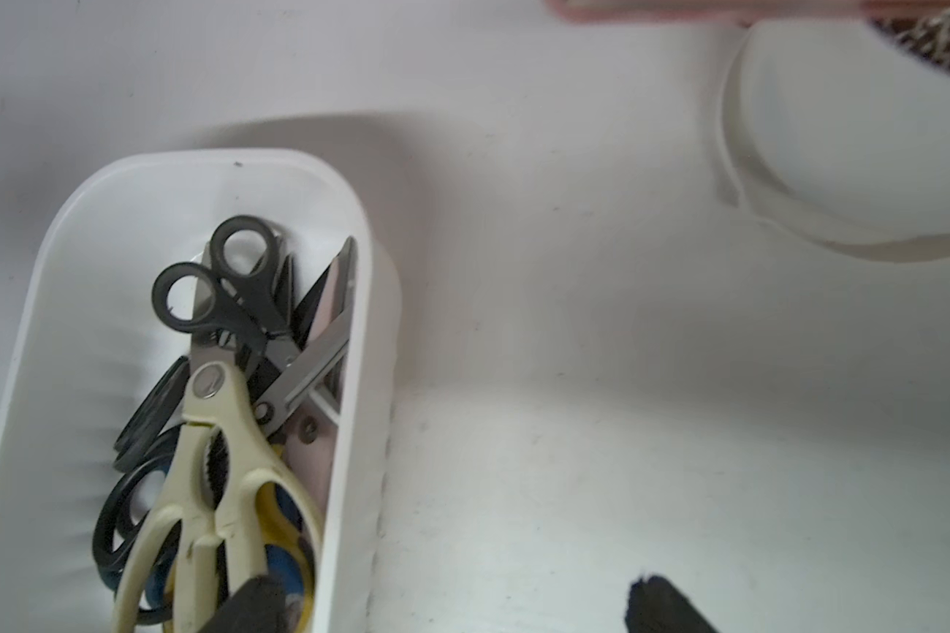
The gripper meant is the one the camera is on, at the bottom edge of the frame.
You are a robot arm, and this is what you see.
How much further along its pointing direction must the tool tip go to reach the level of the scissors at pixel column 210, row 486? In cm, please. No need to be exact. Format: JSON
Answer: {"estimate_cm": 10}
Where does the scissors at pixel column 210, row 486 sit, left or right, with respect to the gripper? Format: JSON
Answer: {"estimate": "left"}
